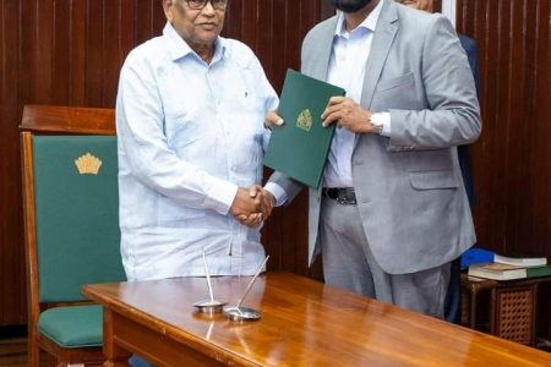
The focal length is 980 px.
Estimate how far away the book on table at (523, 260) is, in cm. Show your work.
Edge pixels: (493, 259), (547, 262)
Real size ~ 23.5 cm
Apparent size = sqrt((547 - 493)**2 + (262 - 259)**2) = 54 px
Depth = focal length * real size / apparent size = 980 * 23.5 / 54 = 426.5 cm
